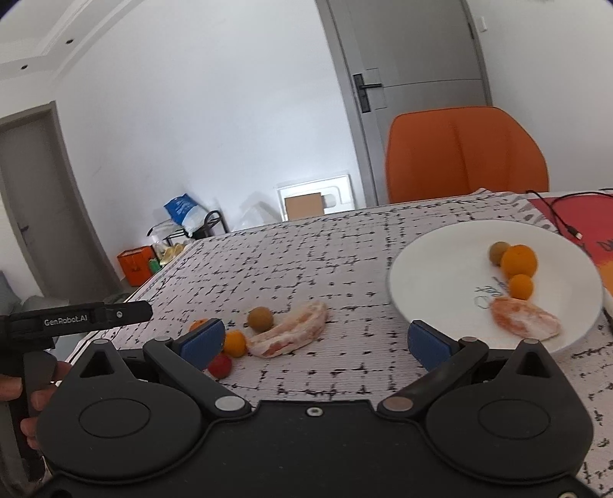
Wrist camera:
Tell me if the orange chair @ (466, 153) is farther away than point (208, 91). Reply YES or NO. -> NO
Which one is more in the foreground, the white plate @ (441, 268) or the red tomato @ (220, 366)? -> the red tomato
From where this photo was taken, how far away is the small tan fruit @ (261, 318)? No need to be exact. -> approx. 28 cm
